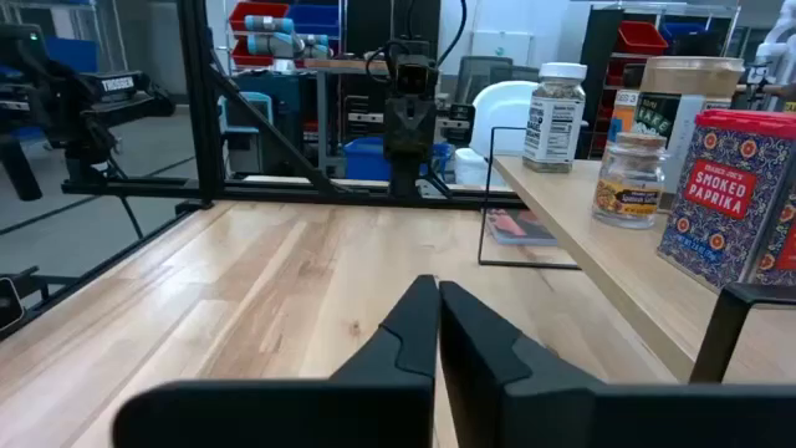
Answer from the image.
What depth would a depth sensor at the camera report for the red box near 642,41? Measure in centimeters. A rough figure will do.
428 centimeters
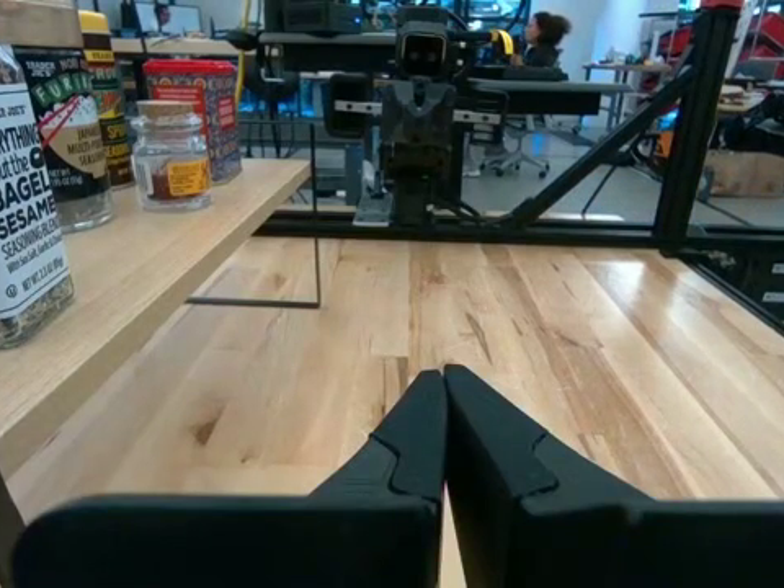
What depth would a depth sensor at the camera report for the jar near 172,162? Measure in centimeters. A rough figure will do.
30 centimeters
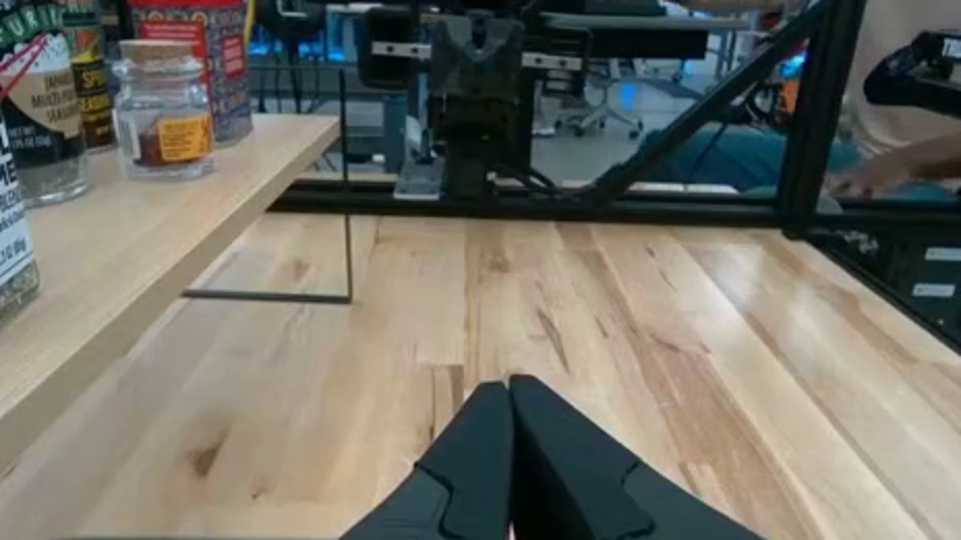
What depth would a depth sensor at the camera report for the jar near 164,118? Measure in centimeters. A rough figure will do.
30 centimeters
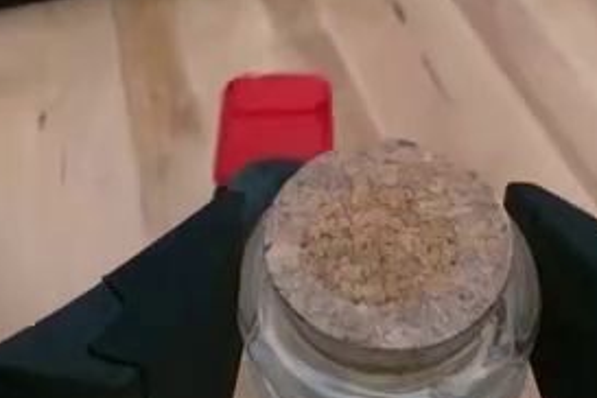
What depth would a depth sensor at the camera report for the cork-topped jar? Measure in centimeters. A rough figure will do.
8 centimeters
